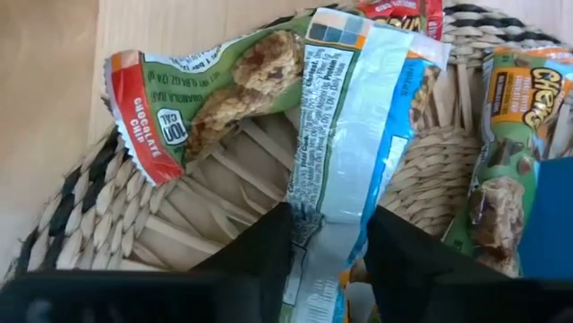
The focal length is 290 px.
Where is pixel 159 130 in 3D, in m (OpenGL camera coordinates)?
(-0.039, 0.010, -0.088)

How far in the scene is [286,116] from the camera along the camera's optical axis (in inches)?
4.62

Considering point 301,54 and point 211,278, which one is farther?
point 301,54

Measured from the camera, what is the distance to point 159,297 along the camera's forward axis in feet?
0.12

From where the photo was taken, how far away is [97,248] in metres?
0.10

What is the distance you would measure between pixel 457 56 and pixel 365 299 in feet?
0.39

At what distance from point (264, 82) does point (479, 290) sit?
0.250 ft

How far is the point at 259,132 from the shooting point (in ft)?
0.37

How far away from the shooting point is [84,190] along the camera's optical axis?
0.326ft

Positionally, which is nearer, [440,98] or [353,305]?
[353,305]

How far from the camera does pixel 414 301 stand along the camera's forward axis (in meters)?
0.07

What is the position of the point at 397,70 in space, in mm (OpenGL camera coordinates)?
(32, 28, -85)

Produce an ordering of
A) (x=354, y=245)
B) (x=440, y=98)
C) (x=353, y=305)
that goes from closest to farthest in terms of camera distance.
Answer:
(x=354, y=245) < (x=353, y=305) < (x=440, y=98)

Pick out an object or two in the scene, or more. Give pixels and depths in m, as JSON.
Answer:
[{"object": "blue-and-white bar", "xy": [345, 135], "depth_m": 0.087}]

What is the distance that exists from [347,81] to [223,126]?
0.135ft

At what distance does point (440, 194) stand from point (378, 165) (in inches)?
2.61

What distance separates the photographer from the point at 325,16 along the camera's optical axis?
0.09 meters

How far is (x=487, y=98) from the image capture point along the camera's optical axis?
132mm
